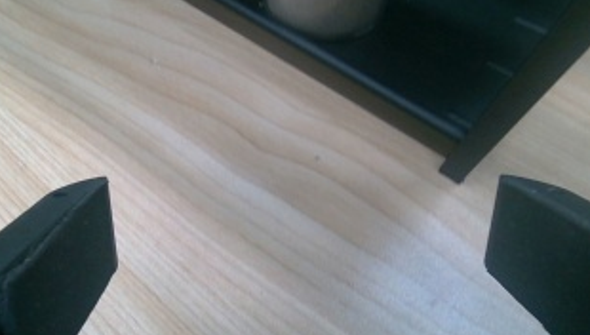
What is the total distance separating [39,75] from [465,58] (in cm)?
18.9

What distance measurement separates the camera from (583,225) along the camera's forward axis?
7.5cm

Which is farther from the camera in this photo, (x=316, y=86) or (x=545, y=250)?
(x=316, y=86)

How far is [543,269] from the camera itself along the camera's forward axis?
84 millimetres

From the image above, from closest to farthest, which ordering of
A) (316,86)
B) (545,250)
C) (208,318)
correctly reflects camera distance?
(545,250), (208,318), (316,86)

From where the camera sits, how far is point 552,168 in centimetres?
18.0

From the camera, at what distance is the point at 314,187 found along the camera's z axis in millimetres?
161

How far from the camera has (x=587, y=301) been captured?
0.07m

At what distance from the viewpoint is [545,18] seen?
0.686 feet

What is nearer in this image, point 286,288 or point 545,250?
point 545,250

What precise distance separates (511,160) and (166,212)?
5.56 inches

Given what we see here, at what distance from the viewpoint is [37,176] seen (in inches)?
5.83

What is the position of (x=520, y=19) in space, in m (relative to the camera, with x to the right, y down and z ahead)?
(0.108, -0.071, 0.207)

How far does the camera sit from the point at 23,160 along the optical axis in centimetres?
15.1

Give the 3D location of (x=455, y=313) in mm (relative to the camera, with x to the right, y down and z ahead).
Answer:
(53, 49, 143)

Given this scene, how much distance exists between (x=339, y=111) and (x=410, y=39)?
0.159 ft

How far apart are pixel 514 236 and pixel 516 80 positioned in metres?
0.05

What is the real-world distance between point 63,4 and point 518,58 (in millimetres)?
219

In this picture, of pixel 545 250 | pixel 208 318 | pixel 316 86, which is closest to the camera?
pixel 545 250

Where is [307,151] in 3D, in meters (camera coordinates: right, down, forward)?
(0.005, -0.007, 0.169)

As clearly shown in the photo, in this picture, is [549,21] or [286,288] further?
[549,21]

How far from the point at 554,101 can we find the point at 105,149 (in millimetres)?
201

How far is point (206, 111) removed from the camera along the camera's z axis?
174 millimetres
